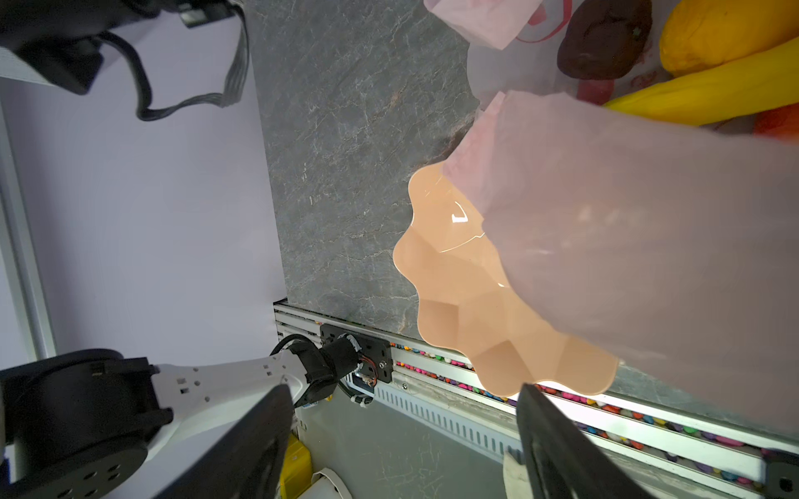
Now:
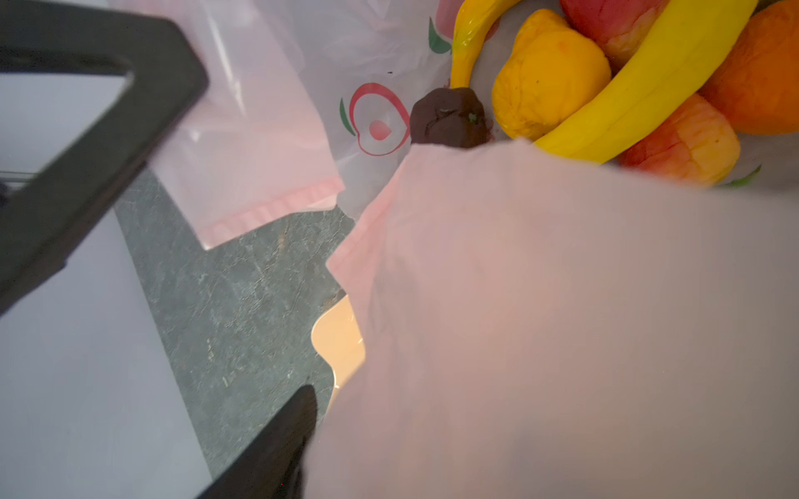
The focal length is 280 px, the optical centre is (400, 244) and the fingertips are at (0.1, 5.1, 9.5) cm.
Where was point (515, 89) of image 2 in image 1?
[698, 14]
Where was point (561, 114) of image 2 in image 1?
[727, 56]
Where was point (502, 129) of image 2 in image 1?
[659, 54]
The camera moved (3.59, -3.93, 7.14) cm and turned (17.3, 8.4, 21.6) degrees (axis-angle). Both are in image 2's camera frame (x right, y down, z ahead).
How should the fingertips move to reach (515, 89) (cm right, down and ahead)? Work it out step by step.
In image 1: (698, 14)
Lens distortion: small
Without the rotation = (698, 14) rotated by (-17.3, -8.4, -21.6) degrees = (519, 86)
Parallax in x = 519 - 515 = 4 px, too small to triangulate
Estimated depth ≈ 16.9 cm
Right of the camera ≈ 6.9 cm
Down from the camera ≈ -8.7 cm
From the fingertips = (right, down, depth) - fingertips = (6.9, -8.7, 16.9) - (0.1, 5.1, 9.5) = (6.8, -13.8, 7.4) cm
Between the fingers? no
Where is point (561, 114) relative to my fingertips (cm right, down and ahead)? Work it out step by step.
In image 1: (727, 56)
Lens distortion: small, but non-square pixels can throw off triangulation
Estimated depth ≈ 16.0 cm
Right of the camera ≈ 9.2 cm
Down from the camera ≈ -6.9 cm
From the fingertips = (right, down, depth) - fingertips = (9.2, -6.9, 16.0) - (0.1, 5.1, 9.5) = (9.1, -12.0, 6.5) cm
Between the fingers? no
